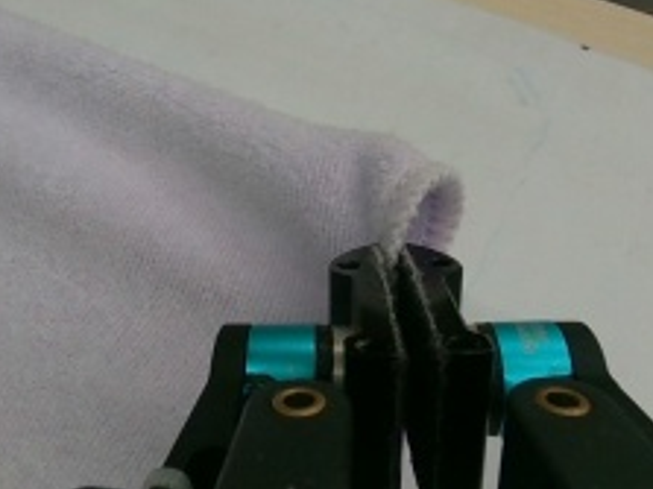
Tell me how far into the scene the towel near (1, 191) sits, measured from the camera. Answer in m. 0.170
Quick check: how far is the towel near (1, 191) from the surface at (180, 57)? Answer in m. 0.083
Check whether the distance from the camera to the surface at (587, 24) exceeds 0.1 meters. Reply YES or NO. YES.
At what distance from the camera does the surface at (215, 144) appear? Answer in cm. 14.8
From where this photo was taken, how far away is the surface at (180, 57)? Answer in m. 0.224
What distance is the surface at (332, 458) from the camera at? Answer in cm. 6.1
